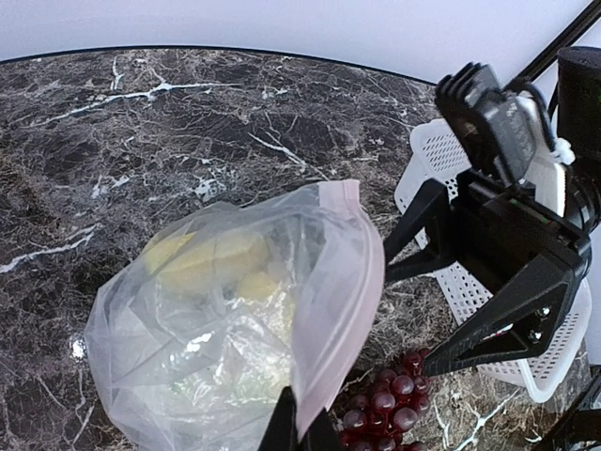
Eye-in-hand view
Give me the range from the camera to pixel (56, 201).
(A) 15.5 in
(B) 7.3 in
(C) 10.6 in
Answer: C
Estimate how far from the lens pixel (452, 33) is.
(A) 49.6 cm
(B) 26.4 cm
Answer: A
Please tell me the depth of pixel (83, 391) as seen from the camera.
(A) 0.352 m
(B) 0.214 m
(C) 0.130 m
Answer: B
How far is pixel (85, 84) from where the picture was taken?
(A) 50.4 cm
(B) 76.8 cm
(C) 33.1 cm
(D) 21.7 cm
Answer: C
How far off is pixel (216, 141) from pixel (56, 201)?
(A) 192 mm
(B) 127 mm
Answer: A
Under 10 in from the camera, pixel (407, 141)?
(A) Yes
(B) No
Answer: B
